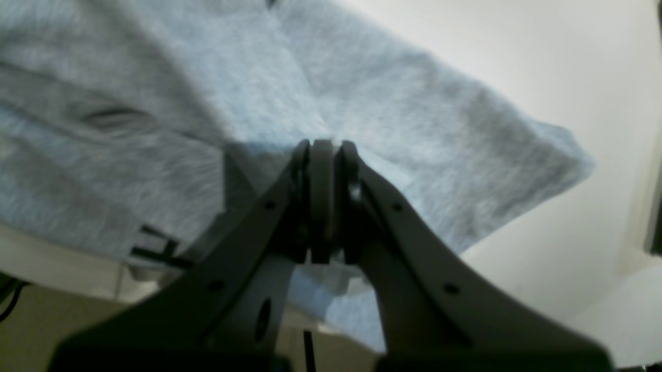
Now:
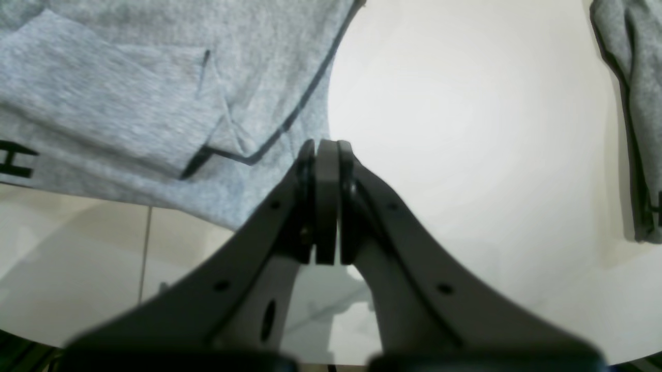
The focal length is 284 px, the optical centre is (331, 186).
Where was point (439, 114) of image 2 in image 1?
[505, 79]
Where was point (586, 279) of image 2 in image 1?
[596, 286]
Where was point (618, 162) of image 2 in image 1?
out of view
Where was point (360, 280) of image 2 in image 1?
hidden
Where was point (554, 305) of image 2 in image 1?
[558, 305]
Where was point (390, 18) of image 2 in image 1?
out of view
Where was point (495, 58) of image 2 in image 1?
[587, 21]
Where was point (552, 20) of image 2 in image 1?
out of view
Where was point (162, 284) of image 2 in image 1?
[147, 225]
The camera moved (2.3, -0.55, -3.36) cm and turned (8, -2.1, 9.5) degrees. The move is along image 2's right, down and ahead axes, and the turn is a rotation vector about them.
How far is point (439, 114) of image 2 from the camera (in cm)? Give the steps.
Same point in image 1: (505, 79)
Lens distortion: small
Without the rotation = (505, 79) rotated by (-8, 2.1, -9.5) degrees = (494, 93)
Parallax in x = 494 - 439 = 55 px
Pixels from centre = 494 - 331 = 163 px
Depth = (focal length × move right - pixels from centre × move ahead) / parallax = (284 × 2.3 - 163 × (-3.36)) / 55 = (653.2 - (-547.68)) / 55 = 1200.88 / 55 = 21.8 cm
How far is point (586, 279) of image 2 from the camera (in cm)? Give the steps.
Same point in image 1: (596, 286)
Lens distortion: small
Without the rotation = (596, 286) rotated by (-8, 2.1, -9.5) degrees = (648, 286)
Parallax in x = 648 - 586 = 62 px
Pixels from centre = 648 - 331 = 317 px
Depth = (focal length × move right - pixels from centre × move ahead) / parallax = (284 × 2.3 - 317 × (-3.36)) / 62 = (653.2 - (-1065.12)) / 62 = 1718.32 / 62 = 27.7 cm
